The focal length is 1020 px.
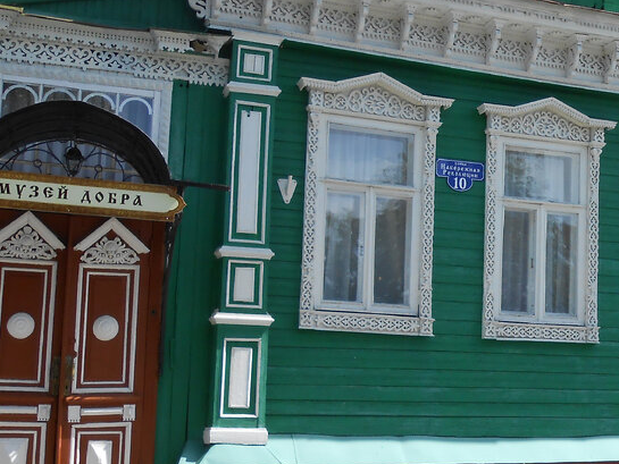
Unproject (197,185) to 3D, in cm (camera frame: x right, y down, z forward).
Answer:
(-86, -36, 817)

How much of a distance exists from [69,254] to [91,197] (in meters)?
1.07

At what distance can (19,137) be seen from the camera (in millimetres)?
7804

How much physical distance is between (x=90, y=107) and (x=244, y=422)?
2.77 meters

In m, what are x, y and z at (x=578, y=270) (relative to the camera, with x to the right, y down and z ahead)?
(2.62, 0.37, 9.71)

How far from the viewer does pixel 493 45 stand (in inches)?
373

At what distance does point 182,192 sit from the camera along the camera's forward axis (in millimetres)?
8284

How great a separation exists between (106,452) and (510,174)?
4415 mm

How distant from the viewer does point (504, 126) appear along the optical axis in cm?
961

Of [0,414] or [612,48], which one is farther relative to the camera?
[612,48]

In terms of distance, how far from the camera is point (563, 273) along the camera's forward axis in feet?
32.0

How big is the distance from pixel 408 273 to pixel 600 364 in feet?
6.97

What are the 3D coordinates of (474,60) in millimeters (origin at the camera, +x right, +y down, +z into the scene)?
(1548, -1619, 9543)

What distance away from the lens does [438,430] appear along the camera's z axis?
9.02 metres

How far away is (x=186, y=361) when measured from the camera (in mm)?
8606

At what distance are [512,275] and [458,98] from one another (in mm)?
1757

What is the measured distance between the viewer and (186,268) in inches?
343

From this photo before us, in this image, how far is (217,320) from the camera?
8425 mm

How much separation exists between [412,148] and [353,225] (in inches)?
36.3
